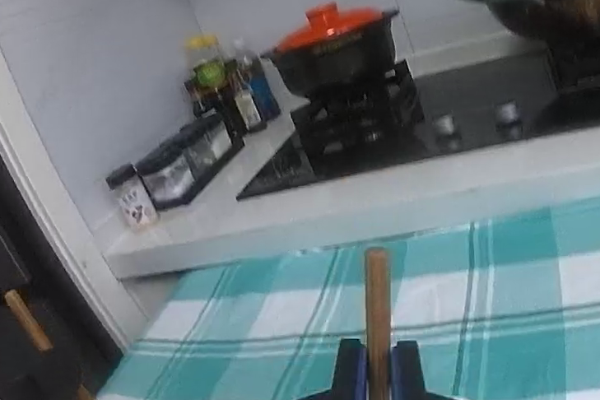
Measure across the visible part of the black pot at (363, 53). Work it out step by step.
Actual size ≈ 19.2 cm
Opposite edges: (282, 77), (392, 40)
Apparent size = √((392 - 282)² + (77 - 40)²) = 116 px
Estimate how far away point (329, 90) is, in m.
0.810
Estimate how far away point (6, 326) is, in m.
0.905
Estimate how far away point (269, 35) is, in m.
1.094
